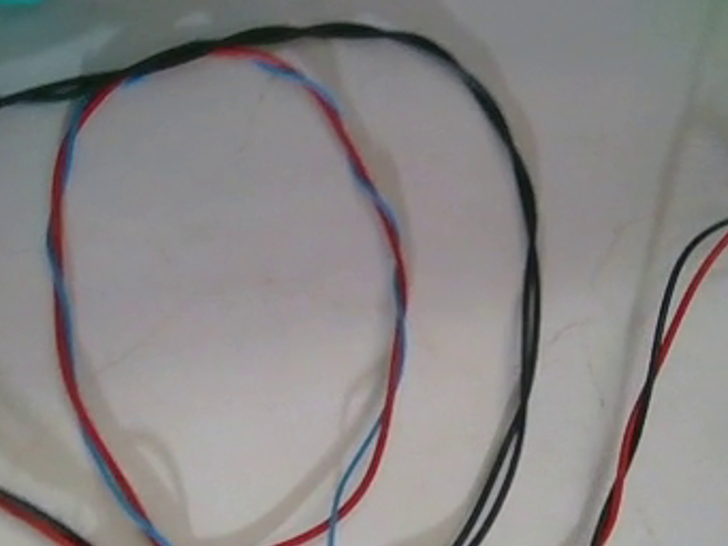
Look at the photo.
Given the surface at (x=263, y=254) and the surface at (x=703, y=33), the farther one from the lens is the surface at (x=703, y=33).
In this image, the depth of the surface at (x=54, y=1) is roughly 29.9 centimeters.
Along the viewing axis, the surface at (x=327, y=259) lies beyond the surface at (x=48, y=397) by 4.6 centimeters.
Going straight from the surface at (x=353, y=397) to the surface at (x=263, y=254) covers 6.3 centimeters.
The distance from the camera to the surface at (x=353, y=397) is 31.2 centimeters.
